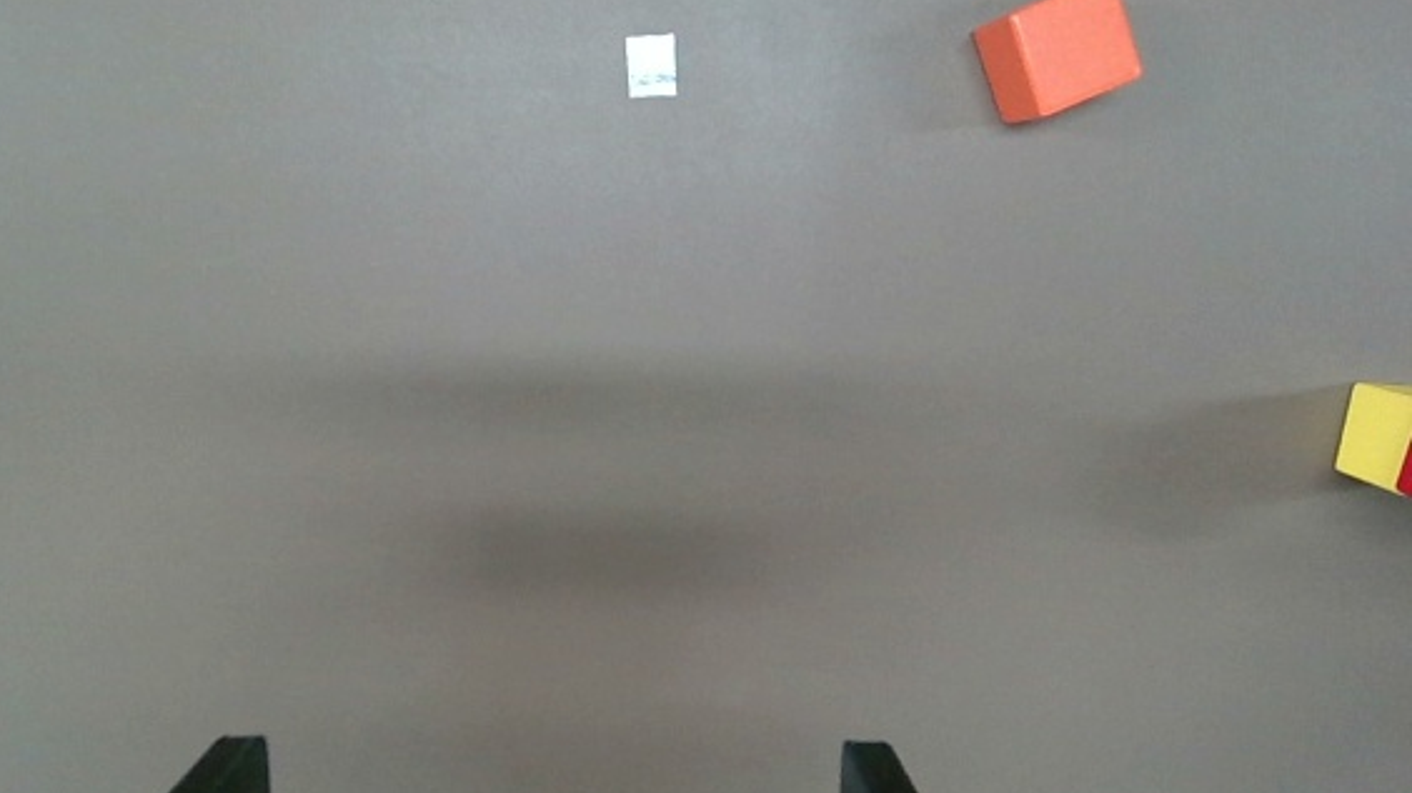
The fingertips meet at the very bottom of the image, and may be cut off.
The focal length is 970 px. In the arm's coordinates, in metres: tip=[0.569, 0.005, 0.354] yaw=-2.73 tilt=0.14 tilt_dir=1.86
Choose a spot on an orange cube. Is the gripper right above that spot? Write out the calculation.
Orange cube: at (1052, 53)
Where the gripper would land: (610, 359)
Error right in the picture ≈ 0.205 m
Error up in the picture ≈ 0.146 m
Picture right, in the arm's axes = (cos(yaw), sin(yaw)) = (cos(-2.73), sin(-2.73)) = (-0.916, -0.400)
Picture up, in the arm's axes = (-sin(yaw), cos(yaw)) = (0.400, -0.916)
Move = error right × picture right + error up × picture up = 0.205 × (-0.916, -0.400) + 0.146 × (0.400, -0.916) = (-0.129, -0.216) m
Target = tip + move = (0.569, 0.005) + (-0.129, -0.216) = (0.440, -0.211) m
Distance to move = √((-0.129)² + (-0.216)²) = 0.252 m
Lined up (within 0.02 m)? 0.252 ≥ 0.02, so no
